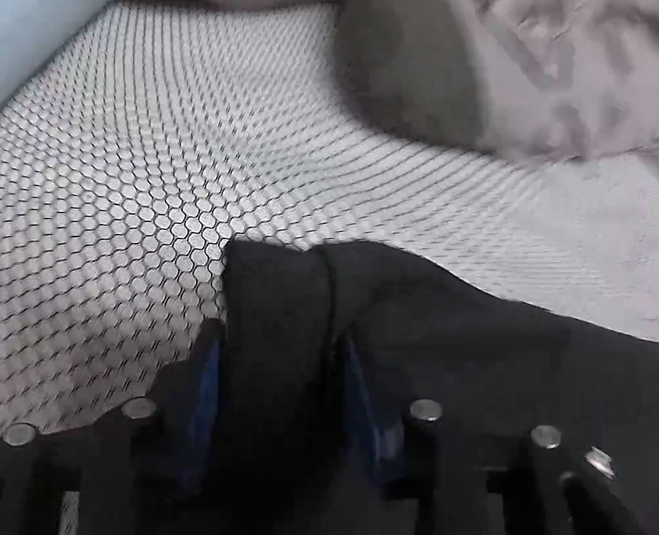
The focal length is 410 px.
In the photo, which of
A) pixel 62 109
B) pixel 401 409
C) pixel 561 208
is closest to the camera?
pixel 401 409

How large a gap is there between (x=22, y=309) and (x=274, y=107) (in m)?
0.204

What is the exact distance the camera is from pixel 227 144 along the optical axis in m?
0.244

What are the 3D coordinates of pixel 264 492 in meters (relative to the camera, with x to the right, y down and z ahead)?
(-0.020, 0.078, 0.127)

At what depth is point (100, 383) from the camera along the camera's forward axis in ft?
0.522

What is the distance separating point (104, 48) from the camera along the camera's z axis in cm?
25.5

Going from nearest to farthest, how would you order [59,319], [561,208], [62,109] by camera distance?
1. [59,319]
2. [62,109]
3. [561,208]

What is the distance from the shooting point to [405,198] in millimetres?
265

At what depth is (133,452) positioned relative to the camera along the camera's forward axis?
66 mm

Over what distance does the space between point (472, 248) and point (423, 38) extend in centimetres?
15.0

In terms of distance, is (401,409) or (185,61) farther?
(185,61)

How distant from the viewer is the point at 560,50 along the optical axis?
12.46 inches

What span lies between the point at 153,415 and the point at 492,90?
29.0 centimetres

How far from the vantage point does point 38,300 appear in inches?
6.43

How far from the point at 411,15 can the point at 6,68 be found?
285mm

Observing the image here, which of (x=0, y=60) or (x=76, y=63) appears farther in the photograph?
(x=76, y=63)

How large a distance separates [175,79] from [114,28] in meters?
0.091

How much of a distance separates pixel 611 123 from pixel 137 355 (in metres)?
0.452

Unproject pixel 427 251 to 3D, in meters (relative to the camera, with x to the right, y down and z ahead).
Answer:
(0.060, -0.009, 0.249)

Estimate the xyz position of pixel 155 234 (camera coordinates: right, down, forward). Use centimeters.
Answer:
(-8.9, -1.6, 20.1)

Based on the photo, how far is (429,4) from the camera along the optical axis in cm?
26.0

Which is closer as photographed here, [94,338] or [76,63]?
[94,338]

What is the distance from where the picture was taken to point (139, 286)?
0.610ft
